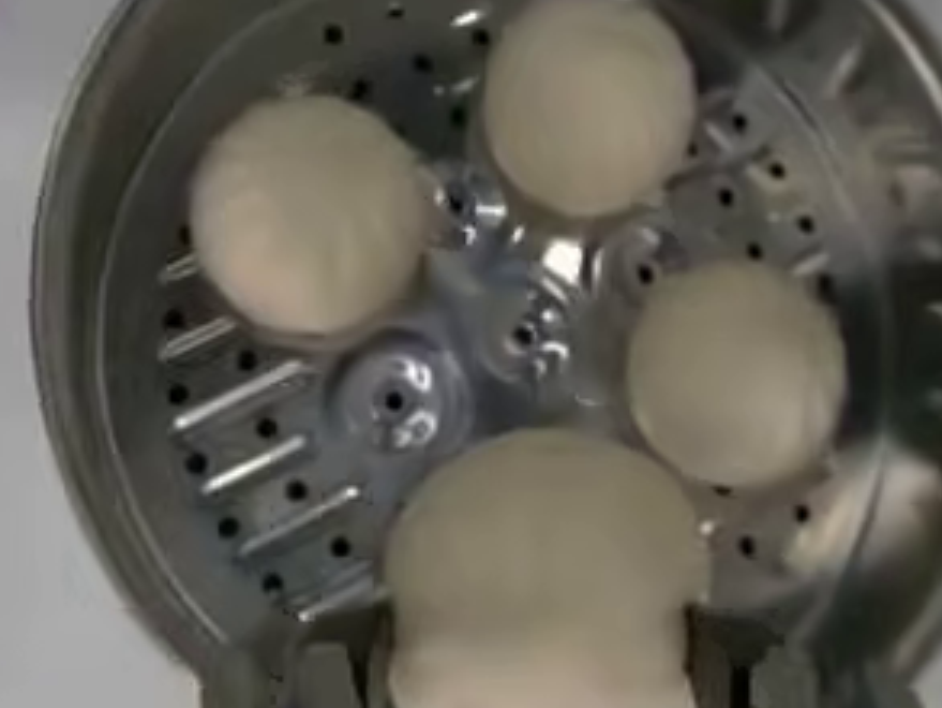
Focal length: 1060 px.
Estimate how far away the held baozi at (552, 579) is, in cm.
24.0
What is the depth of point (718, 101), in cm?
38.0
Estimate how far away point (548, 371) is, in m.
0.364
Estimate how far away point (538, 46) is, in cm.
34.8
